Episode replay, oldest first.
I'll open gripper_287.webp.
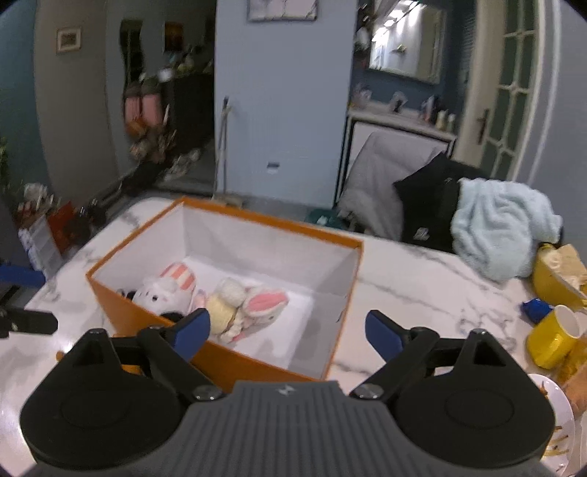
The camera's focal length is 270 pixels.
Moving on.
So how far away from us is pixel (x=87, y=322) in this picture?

About 0.337 metres

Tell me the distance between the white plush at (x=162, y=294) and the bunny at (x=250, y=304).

About 0.115 metres

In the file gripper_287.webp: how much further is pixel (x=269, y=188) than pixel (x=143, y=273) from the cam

About 1.672 metres

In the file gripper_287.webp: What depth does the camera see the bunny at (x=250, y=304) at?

About 0.322 metres

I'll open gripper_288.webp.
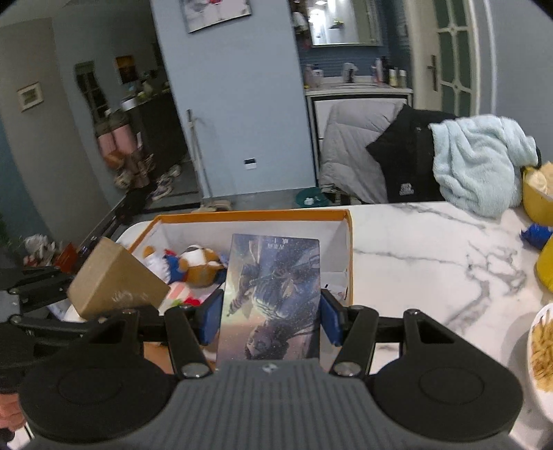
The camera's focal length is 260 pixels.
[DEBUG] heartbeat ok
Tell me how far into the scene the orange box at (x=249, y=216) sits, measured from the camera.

About 0.353 metres

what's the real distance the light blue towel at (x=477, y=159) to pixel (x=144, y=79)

About 3.708 metres

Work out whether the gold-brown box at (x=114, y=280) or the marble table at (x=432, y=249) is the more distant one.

The marble table

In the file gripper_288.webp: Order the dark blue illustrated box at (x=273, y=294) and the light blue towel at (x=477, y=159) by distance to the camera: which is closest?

The dark blue illustrated box

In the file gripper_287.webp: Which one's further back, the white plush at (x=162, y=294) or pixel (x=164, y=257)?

Pixel (x=164, y=257)

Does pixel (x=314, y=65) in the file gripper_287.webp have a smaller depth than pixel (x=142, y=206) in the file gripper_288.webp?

Yes

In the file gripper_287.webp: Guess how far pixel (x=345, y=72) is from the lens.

About 1.443 metres

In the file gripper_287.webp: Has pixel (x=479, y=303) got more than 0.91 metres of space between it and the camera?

No

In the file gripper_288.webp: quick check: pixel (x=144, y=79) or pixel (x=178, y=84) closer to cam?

Pixel (x=178, y=84)

